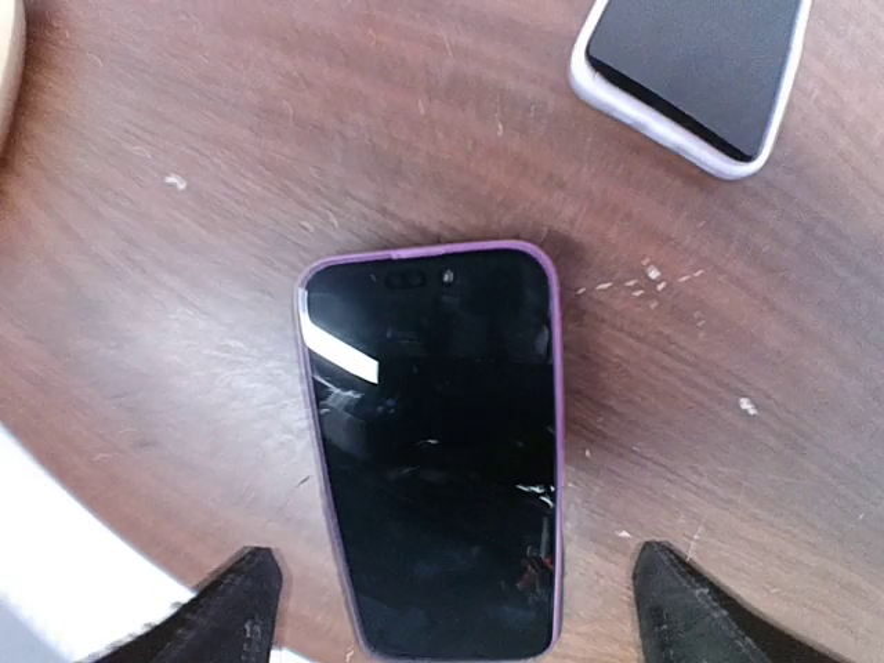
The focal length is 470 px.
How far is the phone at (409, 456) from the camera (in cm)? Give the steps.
True size ≈ 7.1 cm
Endpoints: (320, 462), (561, 446)
Apparent size = √((561 − 320)² + (462 − 446)²) = 242 px
Distance from the camera = focal length × true size ÷ apparent size = 470 × 7.1 ÷ 242 = 13.8 cm
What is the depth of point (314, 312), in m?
0.126
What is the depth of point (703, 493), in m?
0.147
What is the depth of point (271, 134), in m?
0.143
